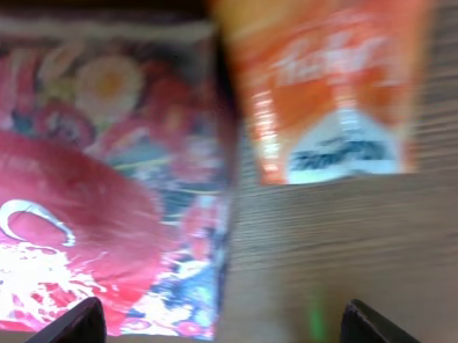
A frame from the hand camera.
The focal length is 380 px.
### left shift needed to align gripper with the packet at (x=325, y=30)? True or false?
False

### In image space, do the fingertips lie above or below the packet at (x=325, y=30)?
Below

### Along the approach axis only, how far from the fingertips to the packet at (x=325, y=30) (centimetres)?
1.9

